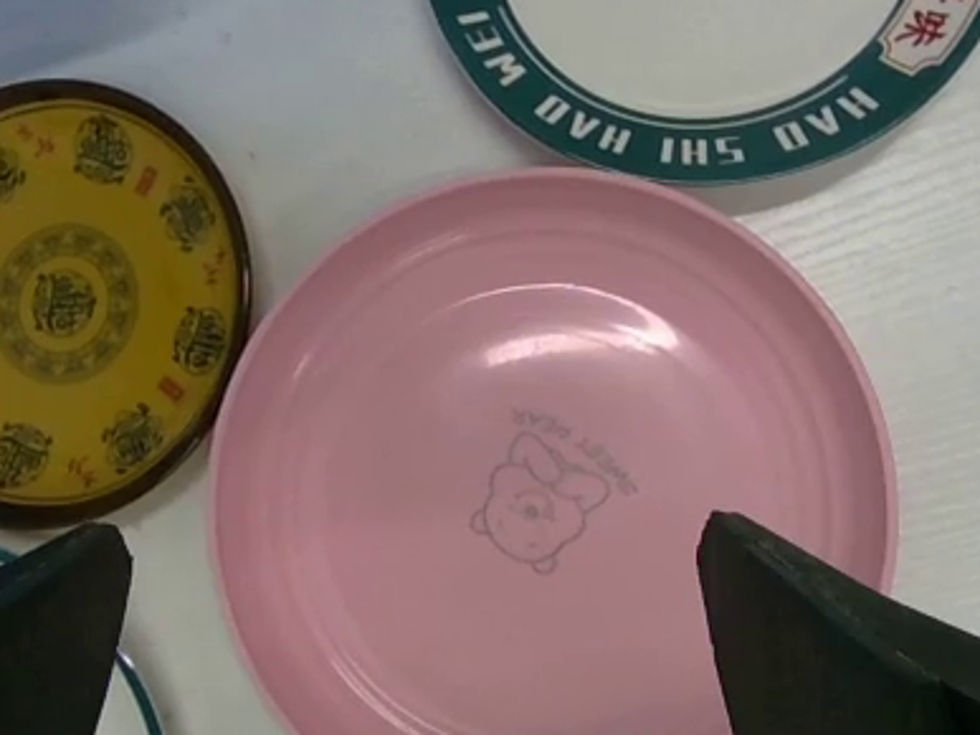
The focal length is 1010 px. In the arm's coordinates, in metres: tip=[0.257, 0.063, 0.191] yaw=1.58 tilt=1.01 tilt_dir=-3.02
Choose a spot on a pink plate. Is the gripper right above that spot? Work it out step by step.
Pink plate: pixel (487, 427)
Going straight down, the gripper lands at: (529, 540)
Error right in the picture: about -0.013 m
Error up in the picture: about 0.036 m
Picture right, in the arm's axes = (cos(yaw), sin(yaw)) = (cos(1.58), sin(1.58)) = (-0.009, 1.000)
Picture up, in the arm's axes = (-sin(yaw), cos(yaw)) = (-1.000, -0.009)
Move = error right * picture right + error up * picture up = -0.013 * (-0.009, 1.000) + 0.036 * (-1.000, -0.009) = (-0.036, -0.013) m
Target = tip + move = (0.257, 0.063) + (-0.036, -0.013) = (0.221, 0.050) m
Length of the move = sqrt((-0.036)^2 + (-0.013)^2) = 0.038 m
Lined up (within 0.02 m)? 0.038 >= 0.02, so no
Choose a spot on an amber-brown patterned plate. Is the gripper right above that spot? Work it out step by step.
Amber-brown patterned plate: pixel (44, 282)
Going straight down, the gripper lands at: (529, 540)
Error right in the picture: about -0.168 m
Error up in the picture: about 0.092 m
Picture right, in the arm's axes = (cos(yaw), sin(yaw)) = (cos(1.58), sin(1.58)) = (-0.009, 1.000)
Picture up, in the arm's axes = (-sin(yaw), cos(yaw)) = (-1.000, -0.009)
Move = error right * picture right + error up * picture up = -0.168 * (-0.009, 1.000) + 0.092 * (-1.000, -0.009) = (-0.090, -0.169) m
Target = tip + move = (0.257, 0.063) + (-0.090, -0.169) = (0.167, -0.106) m
Length of the move = sqrt((-0.090)^2 + (-0.169)^2) = 0.191 m
Lined up (within 0.02 m)? 0.191 >= 0.02, so no
